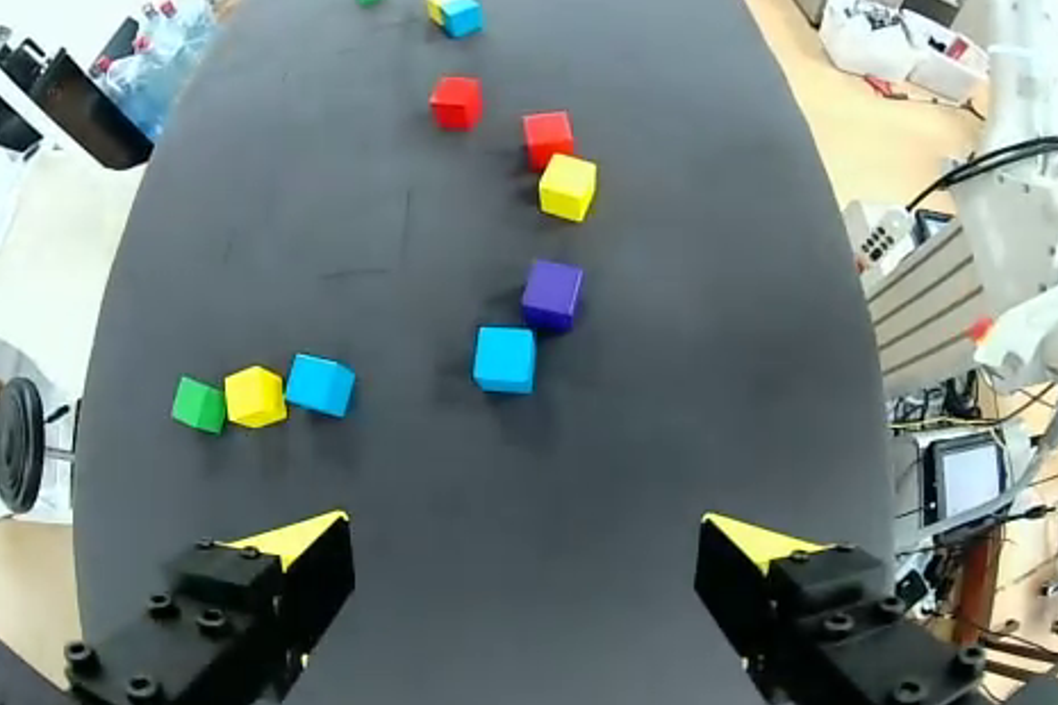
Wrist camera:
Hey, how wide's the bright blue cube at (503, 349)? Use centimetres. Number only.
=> 3.3
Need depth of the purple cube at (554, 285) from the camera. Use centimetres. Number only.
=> 27.4
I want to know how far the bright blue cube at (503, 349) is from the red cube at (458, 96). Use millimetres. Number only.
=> 206
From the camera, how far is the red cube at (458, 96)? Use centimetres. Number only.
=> 32.8
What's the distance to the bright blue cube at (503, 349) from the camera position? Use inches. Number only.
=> 10.4
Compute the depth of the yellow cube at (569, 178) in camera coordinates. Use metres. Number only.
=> 0.295
